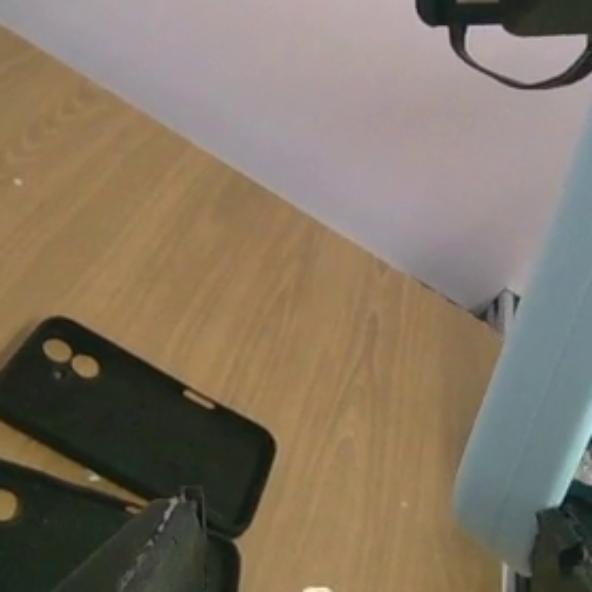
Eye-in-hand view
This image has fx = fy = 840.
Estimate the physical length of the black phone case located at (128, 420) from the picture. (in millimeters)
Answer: 151 mm.
